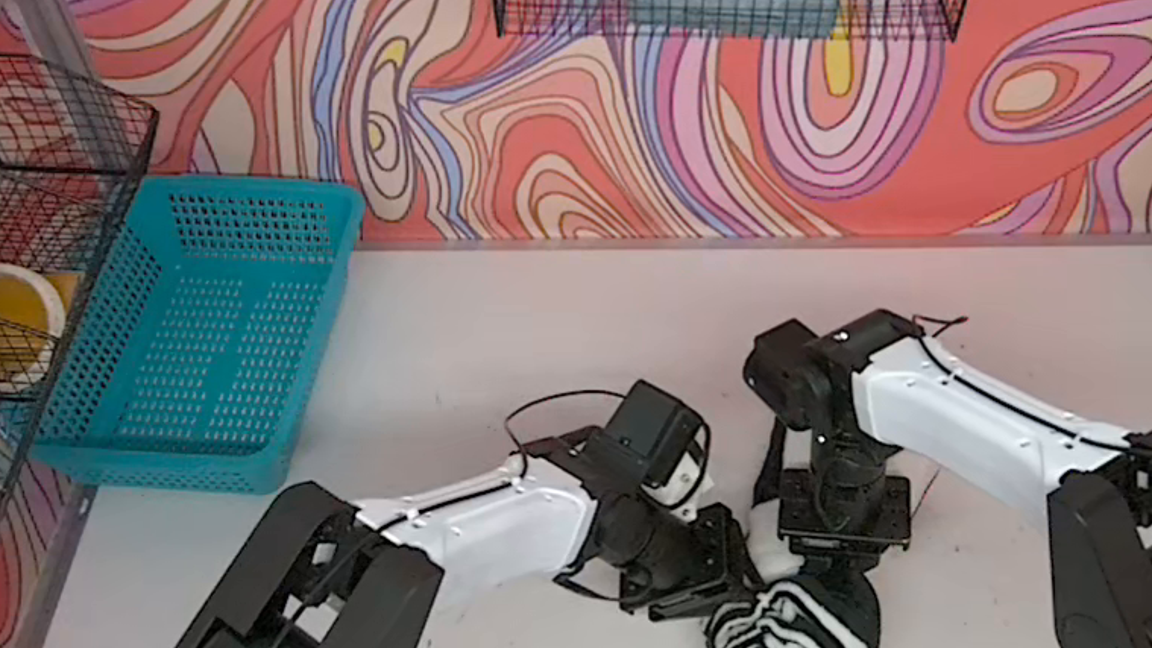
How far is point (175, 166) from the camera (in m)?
1.165
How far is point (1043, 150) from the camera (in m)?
1.170
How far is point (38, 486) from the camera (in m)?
1.030
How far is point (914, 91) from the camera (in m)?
1.126
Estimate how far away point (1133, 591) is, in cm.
55.7
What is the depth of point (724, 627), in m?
0.885
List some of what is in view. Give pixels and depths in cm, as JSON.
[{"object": "yellow white cup", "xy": [5, 330], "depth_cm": 71.6}, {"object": "teal plastic basket", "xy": [193, 358], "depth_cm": 112.9}]
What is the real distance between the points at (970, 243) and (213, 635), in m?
0.972
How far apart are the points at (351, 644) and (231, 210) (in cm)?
76.6
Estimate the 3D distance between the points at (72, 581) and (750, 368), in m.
0.623
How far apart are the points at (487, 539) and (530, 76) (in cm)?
62.6
